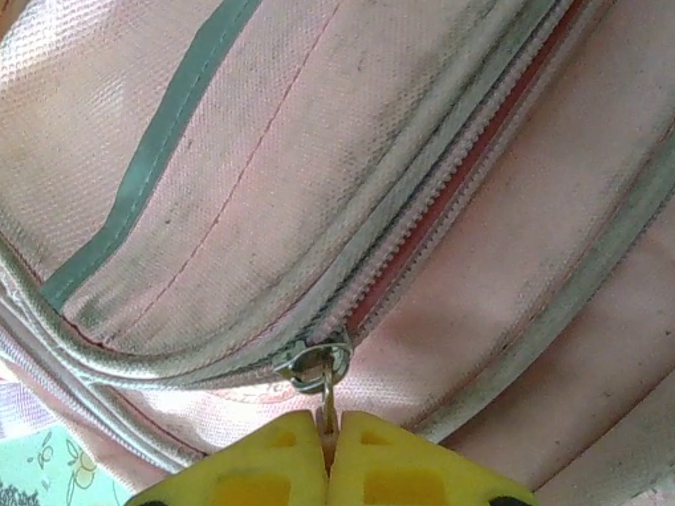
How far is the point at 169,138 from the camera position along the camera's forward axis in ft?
0.380

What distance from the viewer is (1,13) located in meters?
0.173

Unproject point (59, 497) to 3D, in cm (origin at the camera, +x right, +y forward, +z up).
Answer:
(-12.0, 21.8, -10.5)

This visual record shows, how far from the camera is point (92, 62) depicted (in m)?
0.145

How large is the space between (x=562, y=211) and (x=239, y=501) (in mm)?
93

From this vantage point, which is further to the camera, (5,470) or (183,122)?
(5,470)

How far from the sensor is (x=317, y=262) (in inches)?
3.73

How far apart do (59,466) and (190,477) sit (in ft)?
0.643

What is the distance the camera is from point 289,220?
10.0 cm

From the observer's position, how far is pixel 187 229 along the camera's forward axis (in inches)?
4.24

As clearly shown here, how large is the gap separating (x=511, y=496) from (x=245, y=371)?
0.049 m

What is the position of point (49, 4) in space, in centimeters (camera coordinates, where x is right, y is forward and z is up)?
(-8.7, 15.1, 7.5)

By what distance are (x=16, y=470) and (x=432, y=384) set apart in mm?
212

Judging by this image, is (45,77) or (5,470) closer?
(45,77)

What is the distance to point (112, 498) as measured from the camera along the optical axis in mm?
209

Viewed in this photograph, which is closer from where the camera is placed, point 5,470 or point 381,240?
point 381,240

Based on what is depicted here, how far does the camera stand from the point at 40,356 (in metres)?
0.154
